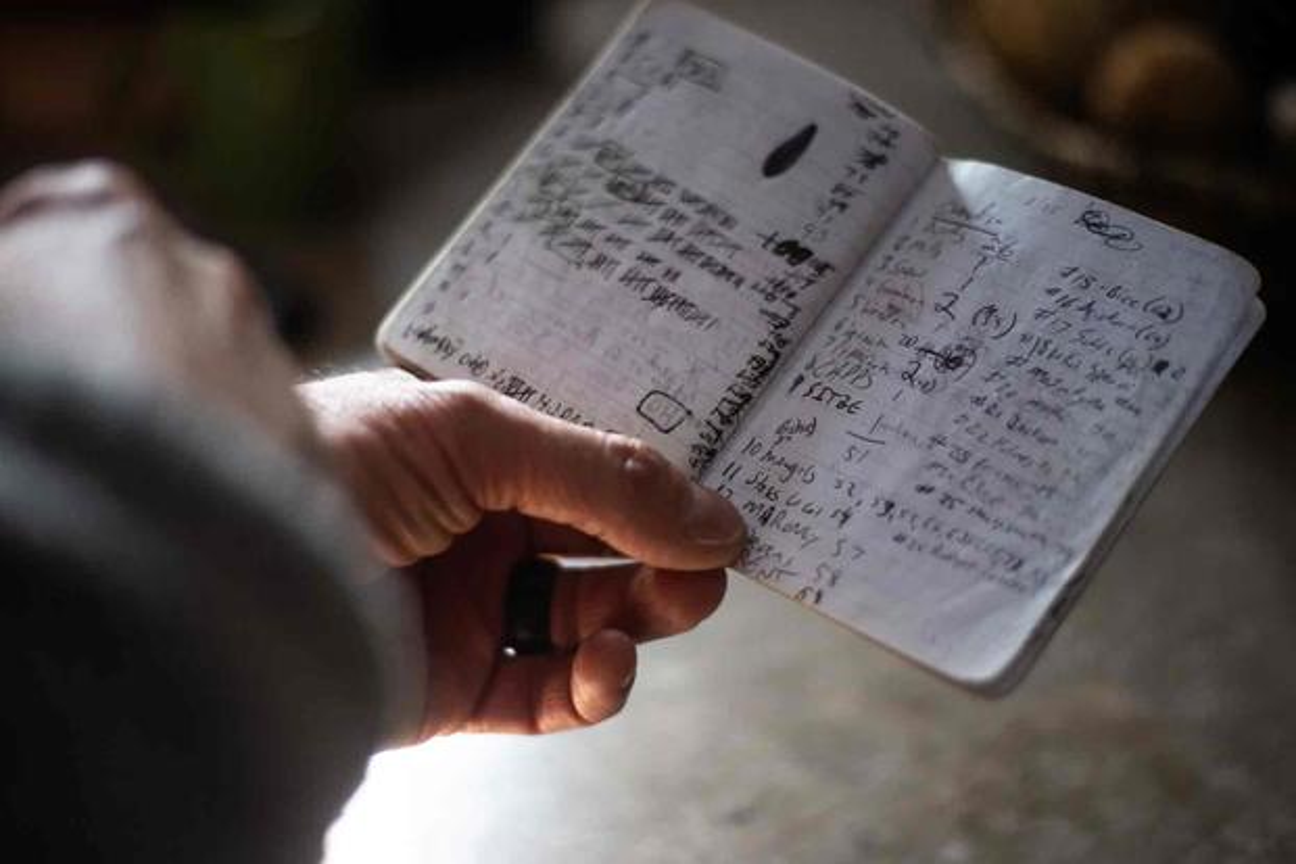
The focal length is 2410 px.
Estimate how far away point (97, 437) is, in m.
0.455
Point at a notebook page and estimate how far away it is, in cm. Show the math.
Pixel: (977, 414)
Endpoints: (802, 597), (1157, 226)
Apparent span = √((1157 - 802)² + (597 - 226)²) = 513 px
Physical span ≈ 12.5 cm
Distance = focal length · physical span / apparent span = 2410 · 12.5 / 513 = 58.7 cm
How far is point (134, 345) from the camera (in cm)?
48.2
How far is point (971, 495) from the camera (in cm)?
57.5
